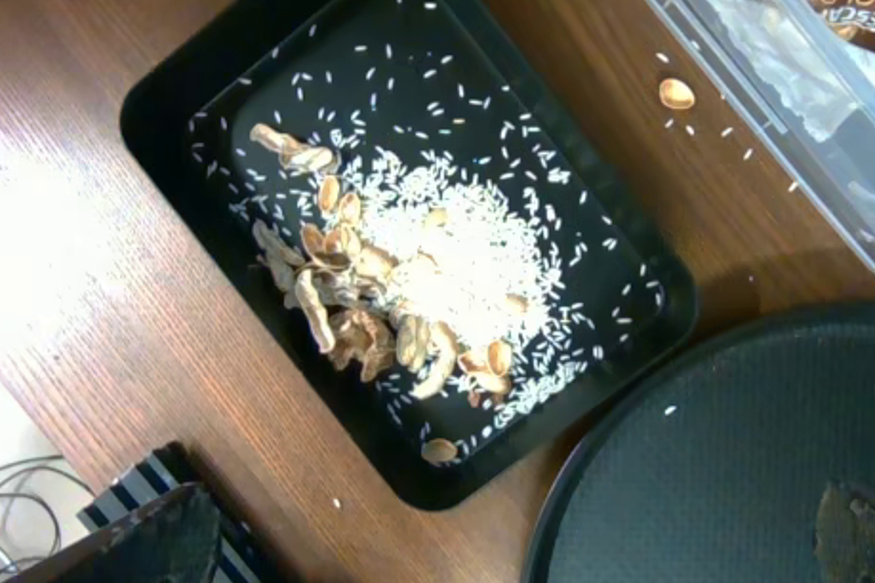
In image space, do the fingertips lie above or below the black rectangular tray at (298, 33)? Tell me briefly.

The fingertips appear below the black rectangular tray at (298, 33) in the picture.

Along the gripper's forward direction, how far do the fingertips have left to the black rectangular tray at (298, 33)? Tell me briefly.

Estimated 30.3 cm.

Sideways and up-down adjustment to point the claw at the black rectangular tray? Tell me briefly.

Correction is 12.5 cm to the left and 5.2 cm up.

